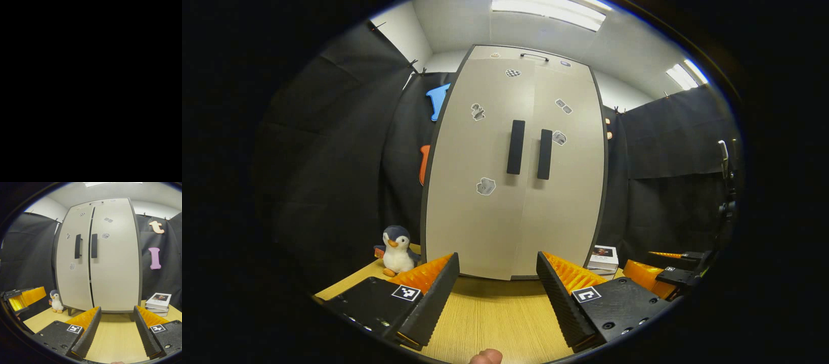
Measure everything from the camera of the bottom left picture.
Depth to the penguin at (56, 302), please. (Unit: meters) About 0.596 m from the camera.
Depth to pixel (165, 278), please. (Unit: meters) About 0.657 m from the camera.
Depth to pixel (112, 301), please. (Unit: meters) About 0.398 m from the camera.
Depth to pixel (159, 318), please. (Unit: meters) About 0.065 m from the camera.
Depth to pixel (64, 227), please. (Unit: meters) About 0.474 m from the camera.
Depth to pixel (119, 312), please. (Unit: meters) About 0.393 m from the camera.
